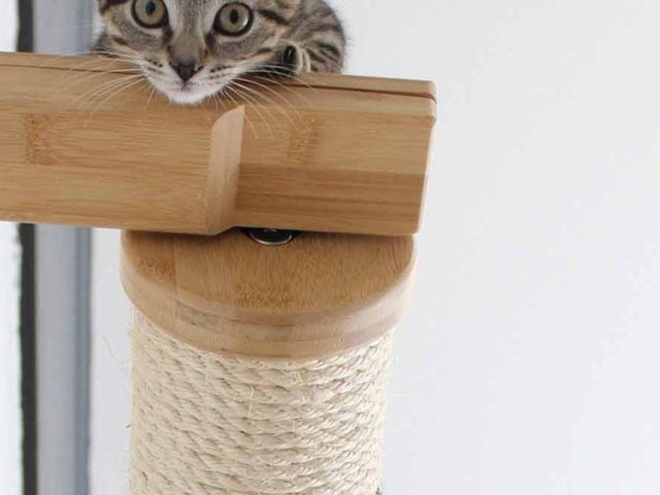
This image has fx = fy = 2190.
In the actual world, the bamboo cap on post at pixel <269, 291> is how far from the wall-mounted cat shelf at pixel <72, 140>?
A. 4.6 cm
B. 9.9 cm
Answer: B
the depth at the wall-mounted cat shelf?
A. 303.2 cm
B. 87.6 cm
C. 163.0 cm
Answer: B
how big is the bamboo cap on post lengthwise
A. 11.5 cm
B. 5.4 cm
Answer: A
